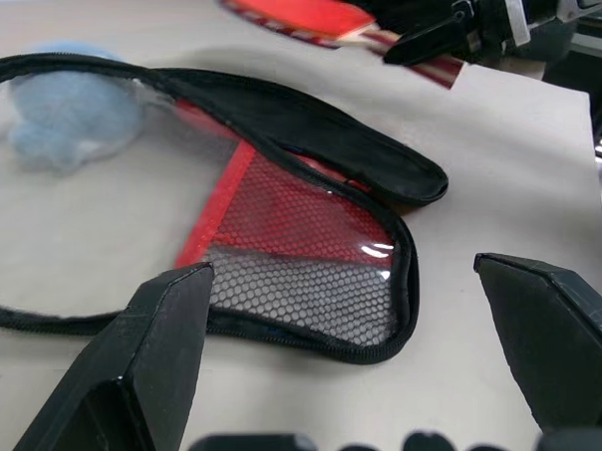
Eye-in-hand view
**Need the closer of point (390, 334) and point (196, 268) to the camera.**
Point (196, 268).

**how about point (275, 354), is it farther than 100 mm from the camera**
Yep.

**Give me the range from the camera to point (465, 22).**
278 mm.

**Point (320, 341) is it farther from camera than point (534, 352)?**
Yep.

